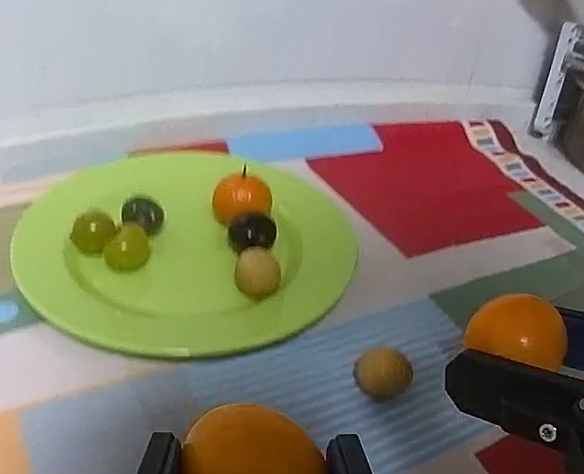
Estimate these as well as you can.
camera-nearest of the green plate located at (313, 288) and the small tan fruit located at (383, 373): the small tan fruit
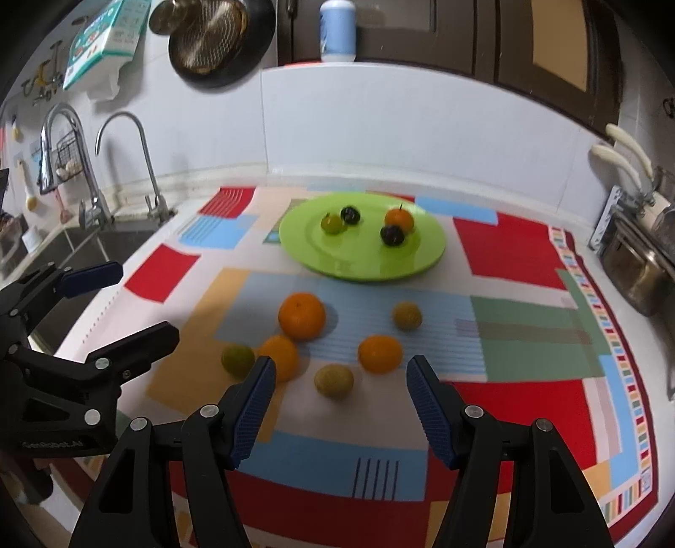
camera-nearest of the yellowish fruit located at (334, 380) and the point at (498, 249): the yellowish fruit located at (334, 380)
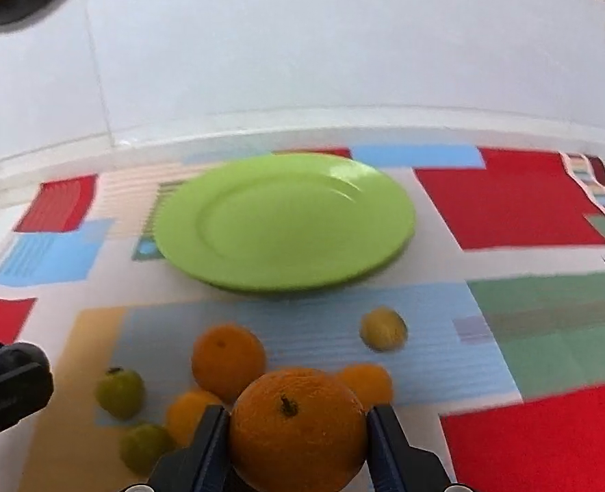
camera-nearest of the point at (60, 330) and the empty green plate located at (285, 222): the point at (60, 330)
